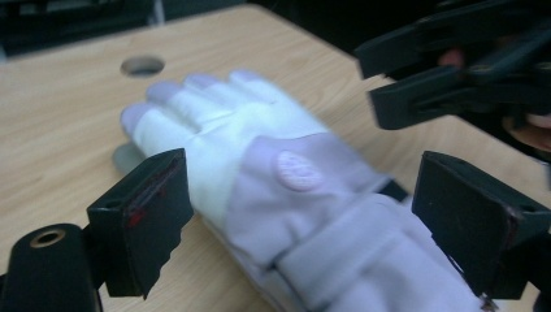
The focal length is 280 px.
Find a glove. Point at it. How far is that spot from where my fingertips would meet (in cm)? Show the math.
Where the fingertips would meet: pixel (299, 174), depth ≈ 11.4 cm
Glove: pixel (286, 170), depth ≈ 15.6 cm
Ahead = object depth − fingertip depth = 15.6 − 11.4 = 4.2 cm
Right of the fingertips ≈ -0.4 cm
Down from the fingertips ≈ 0.1 cm
Total distance = √(ahead² + right² + down²) = √(4.2² + (-0.4)² + 0.1²) = 4.2 cm
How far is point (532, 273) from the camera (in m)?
0.062
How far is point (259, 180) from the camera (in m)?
0.156
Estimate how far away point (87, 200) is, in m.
0.213
